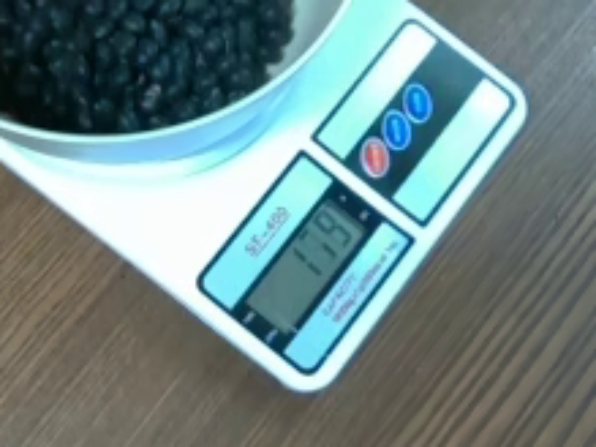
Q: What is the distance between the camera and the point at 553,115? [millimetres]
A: 385 millimetres
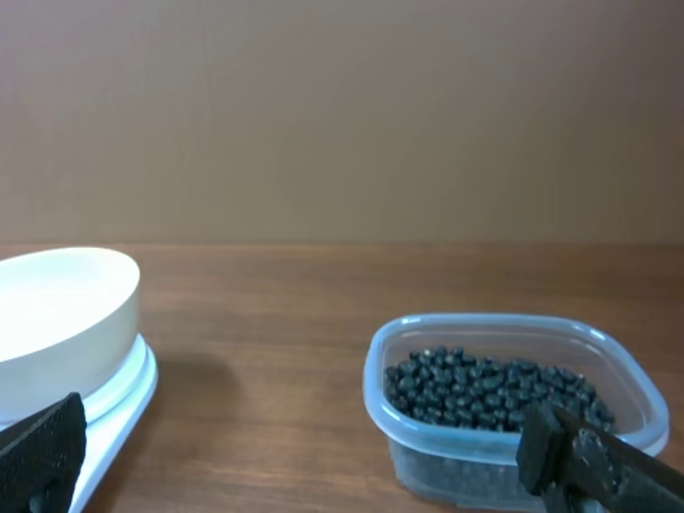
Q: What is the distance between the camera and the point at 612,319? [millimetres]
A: 461 millimetres
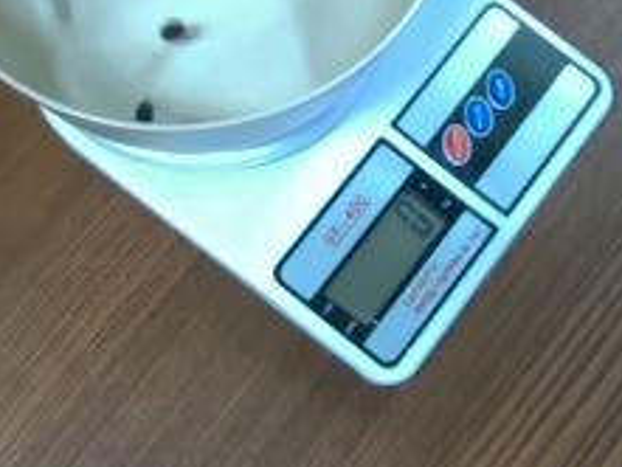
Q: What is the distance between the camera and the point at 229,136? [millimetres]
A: 274 millimetres
